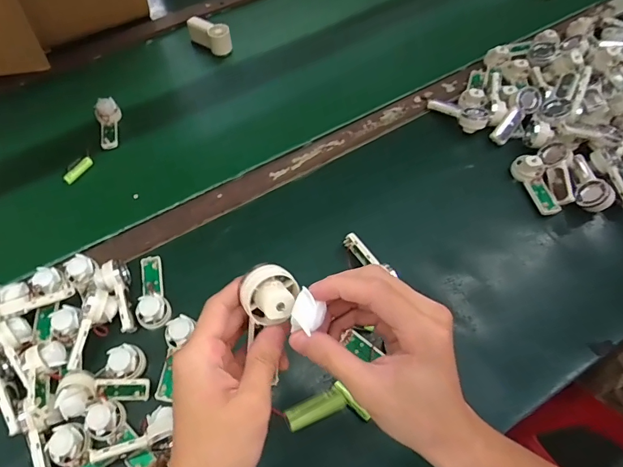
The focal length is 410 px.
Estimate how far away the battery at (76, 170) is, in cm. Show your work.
Opposite edges: (64, 181), (91, 157)
Actual size ≈ 5.5 cm
Apparent size = √((91 - 64)² + (181 - 157)²) = 36 px
Distance from the camera = focal length · actual size / apparent size = 410 · 5.5 / 36 = 62.6 cm
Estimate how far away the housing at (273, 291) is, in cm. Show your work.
Opposite edges: (269, 263), (269, 326)
Actual size ≈ 4.3 cm
Apparent size = 326 - 263 = 63 px
Distance from the camera = focal length · actual size / apparent size = 410 · 4.3 / 63 = 28.0 cm
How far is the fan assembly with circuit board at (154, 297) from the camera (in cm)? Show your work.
Opposite edges: (142, 258), (157, 329)
Actual size ≈ 8.9 cm
Apparent size = √((157 - 142)² + (329 - 258)²) = 73 px
Distance from the camera = focal length · actual size / apparent size = 410 · 8.9 / 73 = 50.0 cm
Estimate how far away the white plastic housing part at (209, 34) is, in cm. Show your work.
Opposite edges: (188, 32), (232, 43)
Actual size ≈ 8.4 cm
Apparent size = √((232 - 188)² + (43 - 32)²) = 45 px
Distance from the camera = focal length · actual size / apparent size = 410 · 8.4 / 45 = 76.5 cm
